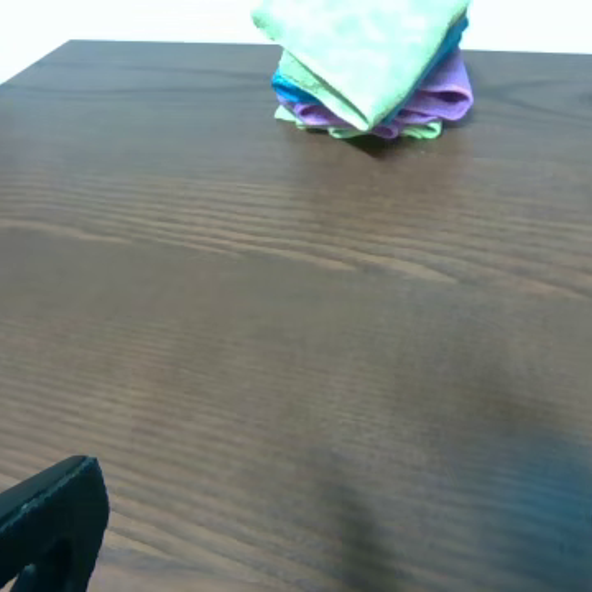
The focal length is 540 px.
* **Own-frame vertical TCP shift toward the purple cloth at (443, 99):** up
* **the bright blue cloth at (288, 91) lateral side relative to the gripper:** left
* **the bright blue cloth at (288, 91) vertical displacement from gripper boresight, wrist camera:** 3 cm up
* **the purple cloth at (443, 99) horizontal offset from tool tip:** 8 cm right
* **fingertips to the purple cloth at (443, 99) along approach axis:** 38 cm
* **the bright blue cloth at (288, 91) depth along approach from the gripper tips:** 38 cm
